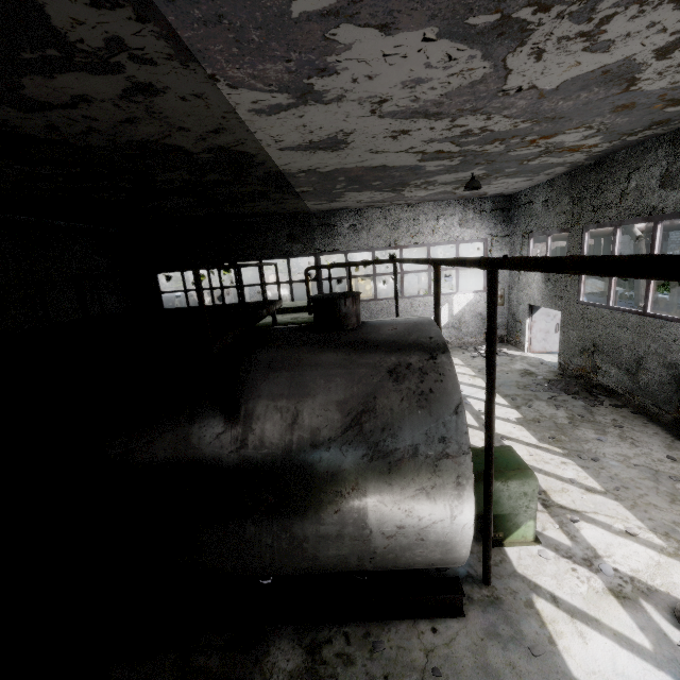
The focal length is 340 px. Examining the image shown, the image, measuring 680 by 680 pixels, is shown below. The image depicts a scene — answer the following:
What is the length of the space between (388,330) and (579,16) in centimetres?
386

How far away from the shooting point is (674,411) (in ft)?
26.9

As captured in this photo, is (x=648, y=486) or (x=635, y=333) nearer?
(x=648, y=486)

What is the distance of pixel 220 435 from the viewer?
3840 mm

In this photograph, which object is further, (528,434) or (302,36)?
(528,434)

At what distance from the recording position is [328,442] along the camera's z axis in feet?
12.3

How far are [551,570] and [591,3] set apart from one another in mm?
6908

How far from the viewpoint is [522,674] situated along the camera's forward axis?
381 centimetres

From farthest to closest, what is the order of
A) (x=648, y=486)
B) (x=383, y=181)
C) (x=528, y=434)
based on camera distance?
1. (x=383, y=181)
2. (x=528, y=434)
3. (x=648, y=486)

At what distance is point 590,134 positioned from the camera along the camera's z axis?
7.50 metres

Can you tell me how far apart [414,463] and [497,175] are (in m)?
10.8

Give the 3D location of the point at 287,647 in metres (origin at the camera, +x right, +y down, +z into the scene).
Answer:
(-0.66, 3.87, 4.27)

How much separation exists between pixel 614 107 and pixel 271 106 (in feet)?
19.9

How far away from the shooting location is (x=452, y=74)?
446cm

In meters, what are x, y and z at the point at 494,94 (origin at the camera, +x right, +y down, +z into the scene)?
(2.33, -3.70, 5.12)

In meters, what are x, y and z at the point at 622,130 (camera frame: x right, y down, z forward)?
(6.13, -4.56, 7.39)

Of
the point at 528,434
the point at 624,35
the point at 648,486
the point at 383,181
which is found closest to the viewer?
the point at 624,35

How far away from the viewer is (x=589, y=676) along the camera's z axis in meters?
3.74

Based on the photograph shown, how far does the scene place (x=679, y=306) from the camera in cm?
2225

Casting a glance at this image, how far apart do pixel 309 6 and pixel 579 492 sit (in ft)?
27.4

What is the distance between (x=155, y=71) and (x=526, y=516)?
786cm

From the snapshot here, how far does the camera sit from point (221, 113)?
4988mm

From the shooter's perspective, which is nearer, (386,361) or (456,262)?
(386,361)
